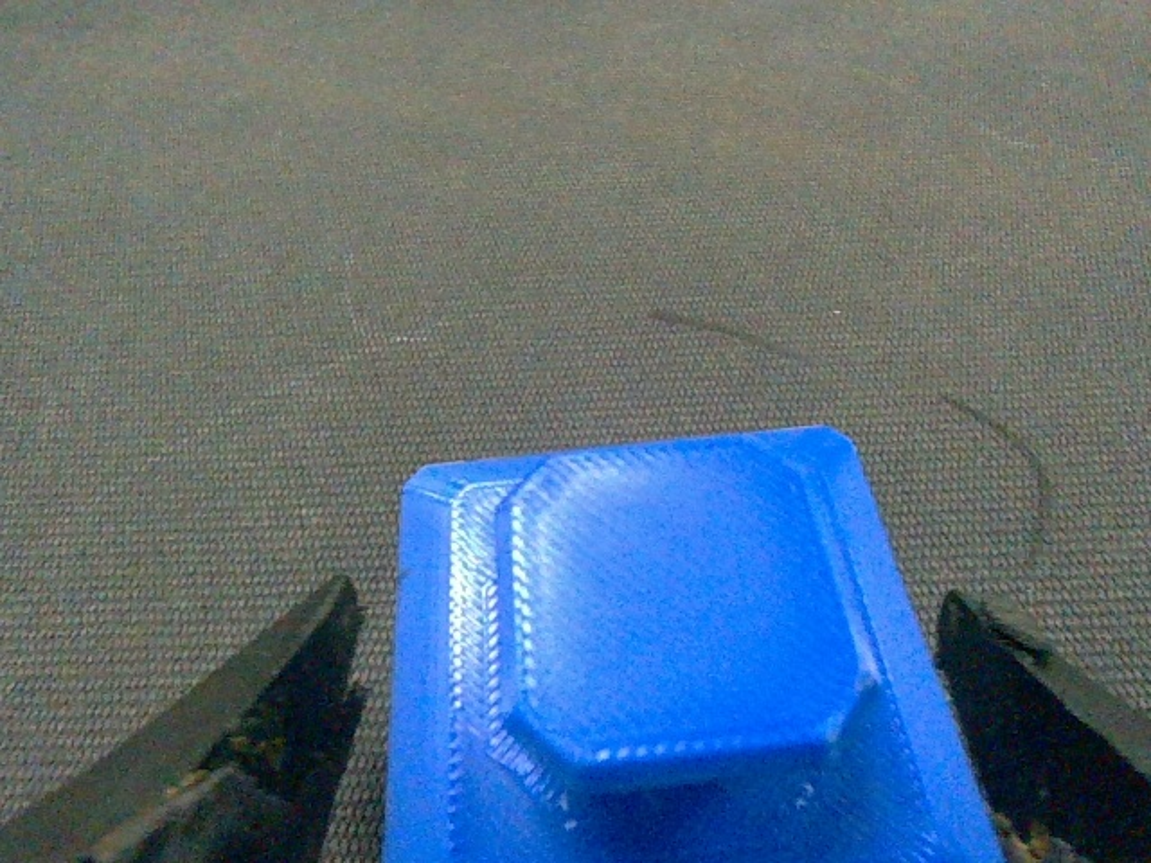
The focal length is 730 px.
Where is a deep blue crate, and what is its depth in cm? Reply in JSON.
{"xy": [660, 651], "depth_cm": 6.5}
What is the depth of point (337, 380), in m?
0.17
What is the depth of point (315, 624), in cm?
8.4
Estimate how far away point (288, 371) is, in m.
0.18
